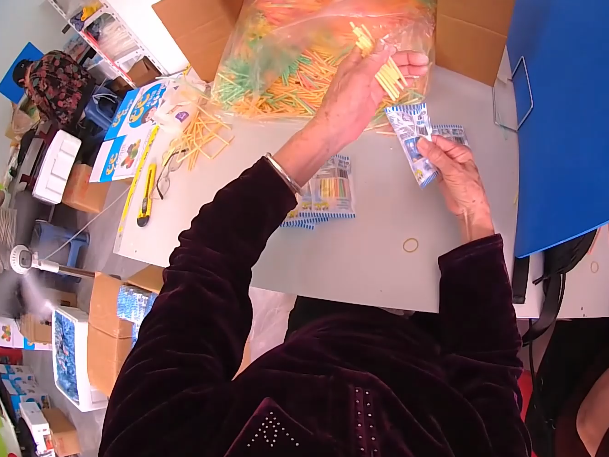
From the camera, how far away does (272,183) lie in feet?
1.10

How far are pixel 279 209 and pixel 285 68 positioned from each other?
31.6 centimetres

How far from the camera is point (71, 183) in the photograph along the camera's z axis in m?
1.36

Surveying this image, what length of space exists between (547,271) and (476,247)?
14.9 centimetres

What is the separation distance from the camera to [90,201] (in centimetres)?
153.7

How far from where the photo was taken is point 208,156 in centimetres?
53.1

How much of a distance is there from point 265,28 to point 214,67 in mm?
132

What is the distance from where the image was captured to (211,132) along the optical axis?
541mm

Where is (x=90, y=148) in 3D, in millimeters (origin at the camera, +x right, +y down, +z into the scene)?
(-1934, -713, 1894)

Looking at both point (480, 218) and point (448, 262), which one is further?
point (448, 262)

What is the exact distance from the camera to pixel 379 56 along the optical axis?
240 mm

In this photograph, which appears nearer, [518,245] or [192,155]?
[518,245]

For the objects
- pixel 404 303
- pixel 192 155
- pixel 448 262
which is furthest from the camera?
pixel 192 155

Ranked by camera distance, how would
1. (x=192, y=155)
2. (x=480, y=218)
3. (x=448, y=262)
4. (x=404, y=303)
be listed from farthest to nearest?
(x=192, y=155) → (x=404, y=303) → (x=448, y=262) → (x=480, y=218)

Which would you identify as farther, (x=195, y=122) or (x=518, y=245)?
(x=195, y=122)

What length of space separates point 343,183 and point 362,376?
0.928ft

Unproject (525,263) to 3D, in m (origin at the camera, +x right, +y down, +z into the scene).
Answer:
(0.318, 0.049, 0.312)

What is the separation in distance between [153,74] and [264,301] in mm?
1897

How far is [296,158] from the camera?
289 millimetres

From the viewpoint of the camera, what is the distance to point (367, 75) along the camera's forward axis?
245mm

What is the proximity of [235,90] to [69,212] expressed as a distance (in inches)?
95.10

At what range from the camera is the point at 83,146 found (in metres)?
1.85

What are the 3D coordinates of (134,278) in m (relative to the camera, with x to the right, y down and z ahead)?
(-0.491, 0.139, 0.689)
